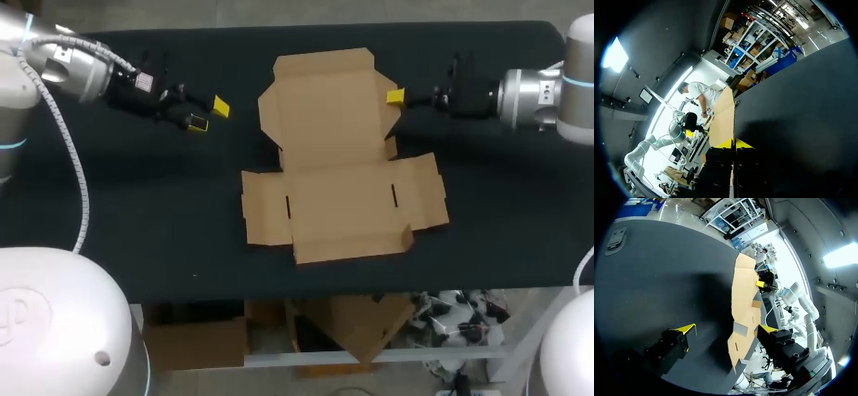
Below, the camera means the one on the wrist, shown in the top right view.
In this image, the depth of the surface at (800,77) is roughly 0.21 meters.
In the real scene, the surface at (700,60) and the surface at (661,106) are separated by 2.55 meters, point to point.
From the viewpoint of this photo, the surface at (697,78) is 3.29 meters away.
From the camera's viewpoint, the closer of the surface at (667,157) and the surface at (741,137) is the surface at (741,137).
